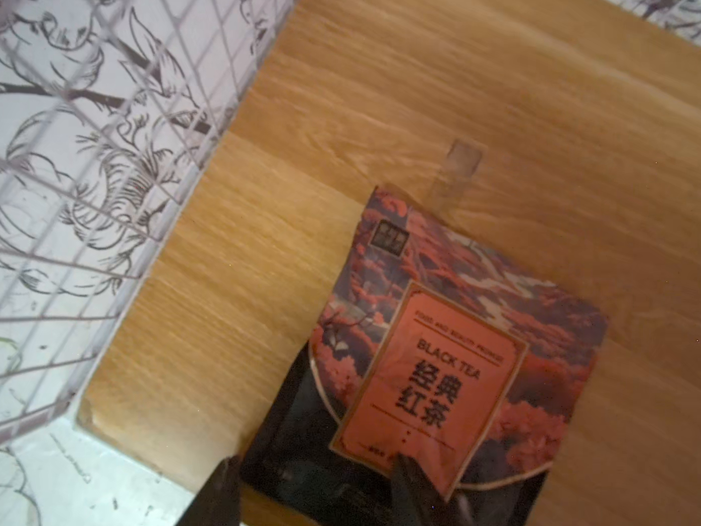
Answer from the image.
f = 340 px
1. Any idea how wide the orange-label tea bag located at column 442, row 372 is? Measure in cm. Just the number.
3.7
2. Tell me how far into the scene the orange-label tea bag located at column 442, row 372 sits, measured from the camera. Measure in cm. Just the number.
9.7
